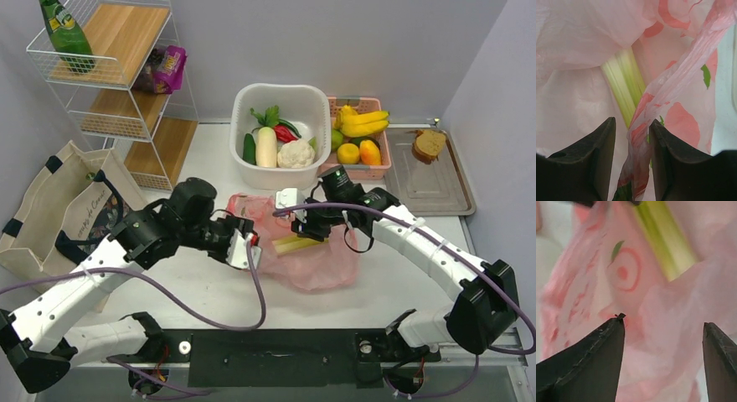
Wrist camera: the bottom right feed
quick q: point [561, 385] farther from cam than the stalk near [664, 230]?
No.
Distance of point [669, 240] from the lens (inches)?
Around 15.3 inches.
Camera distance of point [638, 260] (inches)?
Around 16.6 inches.
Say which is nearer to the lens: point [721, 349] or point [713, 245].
Point [721, 349].
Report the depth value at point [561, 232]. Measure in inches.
Around 20.9 inches.
